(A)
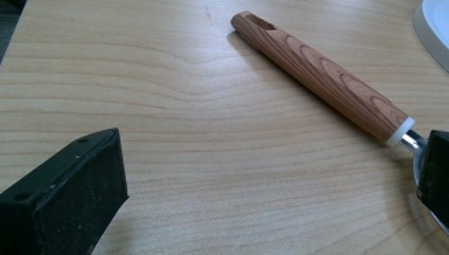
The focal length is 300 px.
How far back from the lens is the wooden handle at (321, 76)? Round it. 0.16 meters
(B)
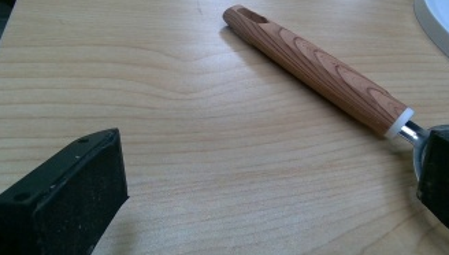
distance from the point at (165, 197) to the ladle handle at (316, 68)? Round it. 0.10 meters
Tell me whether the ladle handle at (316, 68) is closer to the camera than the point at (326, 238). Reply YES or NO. NO
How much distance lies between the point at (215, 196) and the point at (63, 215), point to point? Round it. 0.06 meters
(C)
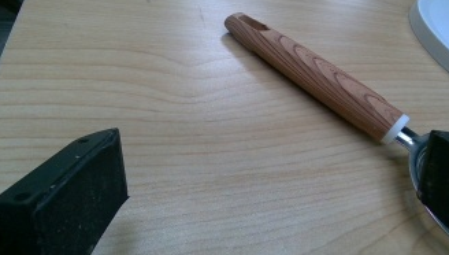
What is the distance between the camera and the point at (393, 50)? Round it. 0.22 meters
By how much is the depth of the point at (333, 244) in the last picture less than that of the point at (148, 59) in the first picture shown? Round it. 0.05 meters
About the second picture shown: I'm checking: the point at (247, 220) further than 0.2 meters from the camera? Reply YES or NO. NO
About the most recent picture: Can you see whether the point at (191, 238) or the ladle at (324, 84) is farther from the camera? the ladle at (324, 84)
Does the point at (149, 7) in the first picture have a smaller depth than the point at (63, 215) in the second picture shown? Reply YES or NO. NO
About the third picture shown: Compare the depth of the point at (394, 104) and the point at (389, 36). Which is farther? the point at (389, 36)
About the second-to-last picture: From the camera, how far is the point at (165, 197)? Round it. 0.12 meters
